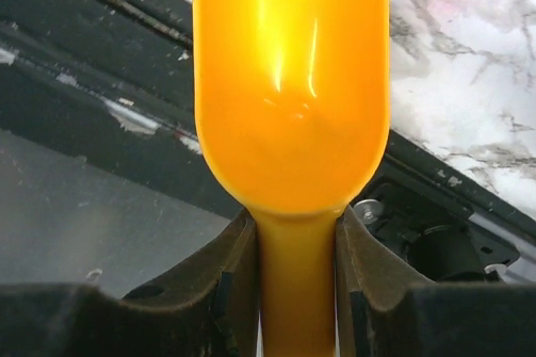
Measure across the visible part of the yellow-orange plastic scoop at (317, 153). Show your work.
Real size ≈ 5.6 cm
Edge pixels: (204, 153), (382, 153)
Size in the image = 382 - 204 = 178 px
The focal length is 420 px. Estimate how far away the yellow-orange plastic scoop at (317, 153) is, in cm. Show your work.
Distance from the camera = focal length * real size / size in the image = 420 * 5.6 / 178 = 13.2 cm
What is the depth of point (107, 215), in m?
0.354
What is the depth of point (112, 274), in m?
0.402
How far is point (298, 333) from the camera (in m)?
0.128
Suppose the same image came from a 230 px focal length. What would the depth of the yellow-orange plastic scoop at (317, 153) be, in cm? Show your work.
Distance from the camera = focal length * real size / size in the image = 230 * 5.6 / 178 = 7.2 cm
